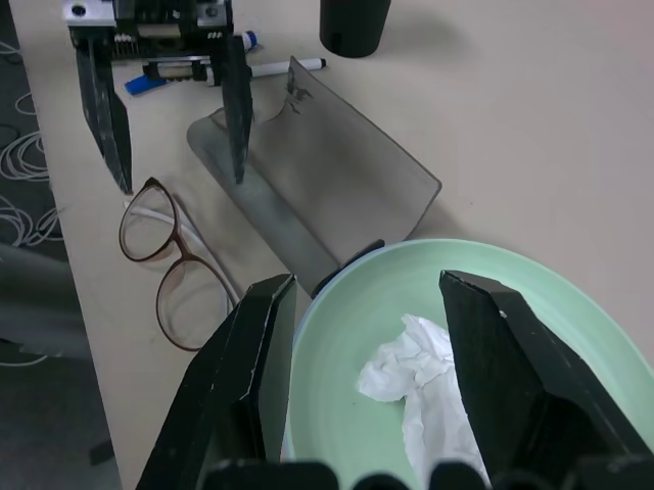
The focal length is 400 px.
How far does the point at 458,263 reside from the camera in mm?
196

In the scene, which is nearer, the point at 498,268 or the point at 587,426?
the point at 587,426

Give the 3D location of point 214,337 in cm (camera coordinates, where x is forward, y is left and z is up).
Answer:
(6.4, 1.7, -1.4)

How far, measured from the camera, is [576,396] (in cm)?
5.3

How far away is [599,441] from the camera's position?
0.163 feet

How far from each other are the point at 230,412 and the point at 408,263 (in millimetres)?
147

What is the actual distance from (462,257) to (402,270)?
0.032 m

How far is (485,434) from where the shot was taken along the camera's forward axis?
7.1 centimetres

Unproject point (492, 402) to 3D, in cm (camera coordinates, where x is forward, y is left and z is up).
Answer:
(6.8, -2.9, -2.7)

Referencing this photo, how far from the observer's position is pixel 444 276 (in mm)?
93

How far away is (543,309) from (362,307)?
0.086m

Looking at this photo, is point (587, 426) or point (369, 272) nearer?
point (587, 426)

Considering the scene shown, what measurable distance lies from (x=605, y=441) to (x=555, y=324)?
0.155 meters

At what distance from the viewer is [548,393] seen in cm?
5.4

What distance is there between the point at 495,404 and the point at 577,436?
0.015 m

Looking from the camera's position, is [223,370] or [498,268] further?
[498,268]

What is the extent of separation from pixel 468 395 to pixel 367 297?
0.106 m

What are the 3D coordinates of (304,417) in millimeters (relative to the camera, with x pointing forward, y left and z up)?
(153, 7, -65)

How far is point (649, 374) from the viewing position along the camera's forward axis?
16.0 centimetres

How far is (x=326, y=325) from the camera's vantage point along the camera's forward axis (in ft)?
0.563

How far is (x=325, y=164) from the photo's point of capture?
0.182 m
